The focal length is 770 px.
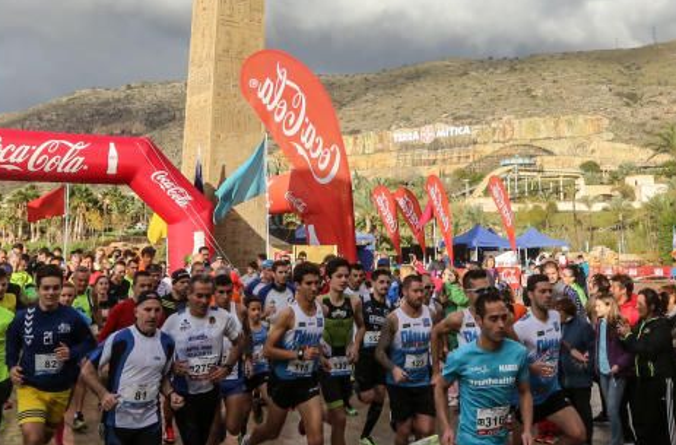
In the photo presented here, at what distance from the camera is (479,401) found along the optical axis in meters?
4.82

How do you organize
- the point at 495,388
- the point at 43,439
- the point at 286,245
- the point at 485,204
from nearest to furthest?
the point at 495,388, the point at 43,439, the point at 286,245, the point at 485,204

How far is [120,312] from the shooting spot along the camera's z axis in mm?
8255

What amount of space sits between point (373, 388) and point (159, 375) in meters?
2.93

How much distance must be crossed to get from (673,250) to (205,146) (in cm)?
3049

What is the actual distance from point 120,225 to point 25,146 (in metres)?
53.2

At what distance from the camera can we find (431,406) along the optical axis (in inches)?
279

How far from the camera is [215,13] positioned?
70.0 feet

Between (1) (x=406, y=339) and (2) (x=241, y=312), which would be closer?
(1) (x=406, y=339)

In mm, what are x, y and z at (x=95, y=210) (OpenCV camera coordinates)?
(-17796, -1125, 62426)

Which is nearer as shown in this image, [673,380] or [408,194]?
[673,380]

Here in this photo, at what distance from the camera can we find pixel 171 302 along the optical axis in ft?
26.8

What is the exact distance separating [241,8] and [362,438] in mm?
16033

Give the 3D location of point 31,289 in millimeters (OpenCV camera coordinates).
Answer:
(-3728, 787, 10584)

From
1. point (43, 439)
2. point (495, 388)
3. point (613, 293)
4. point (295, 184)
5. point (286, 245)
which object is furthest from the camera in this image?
point (286, 245)

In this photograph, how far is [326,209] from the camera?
1182cm

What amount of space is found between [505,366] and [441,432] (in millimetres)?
563

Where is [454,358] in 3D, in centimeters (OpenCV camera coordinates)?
(75, 86, 493)

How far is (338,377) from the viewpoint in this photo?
6904mm

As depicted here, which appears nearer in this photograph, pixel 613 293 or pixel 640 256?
pixel 613 293

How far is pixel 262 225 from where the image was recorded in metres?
23.8

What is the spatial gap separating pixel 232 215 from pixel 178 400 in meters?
17.6

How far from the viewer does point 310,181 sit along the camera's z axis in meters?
12.0
